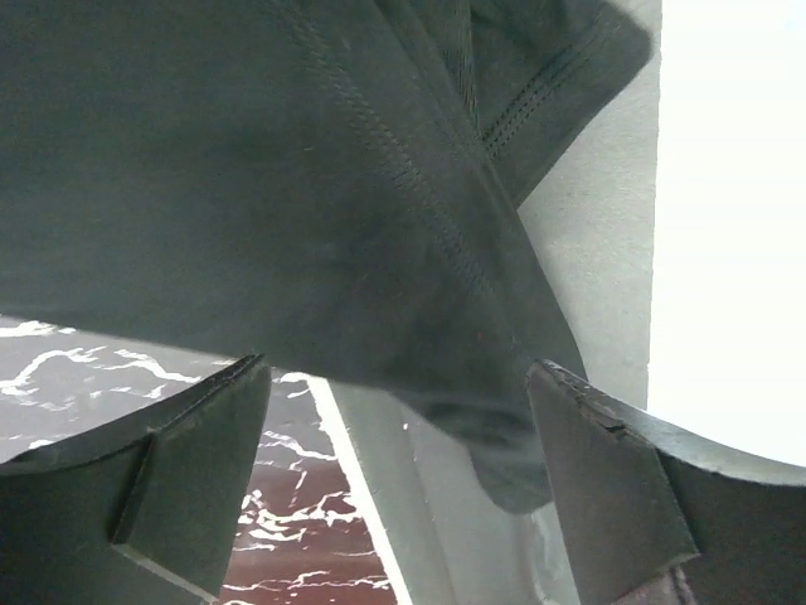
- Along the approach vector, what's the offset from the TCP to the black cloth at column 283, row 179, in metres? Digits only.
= 0.065
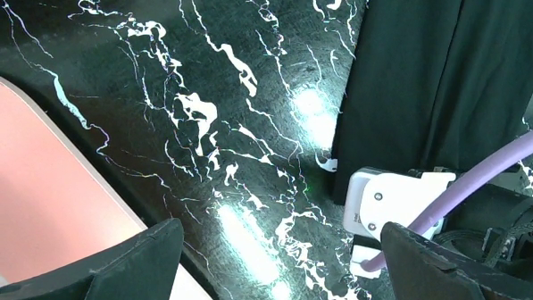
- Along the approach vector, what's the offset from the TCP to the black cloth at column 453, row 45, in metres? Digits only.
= 0.247
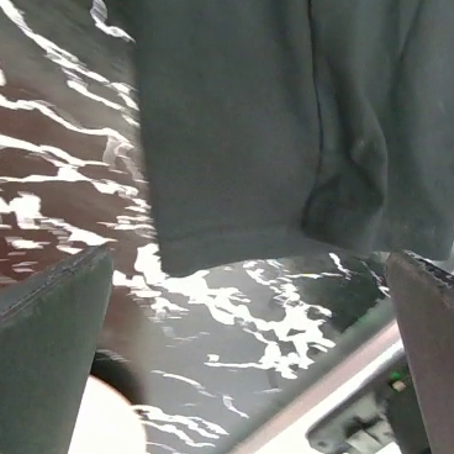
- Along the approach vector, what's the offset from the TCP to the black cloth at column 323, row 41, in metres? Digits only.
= 0.135
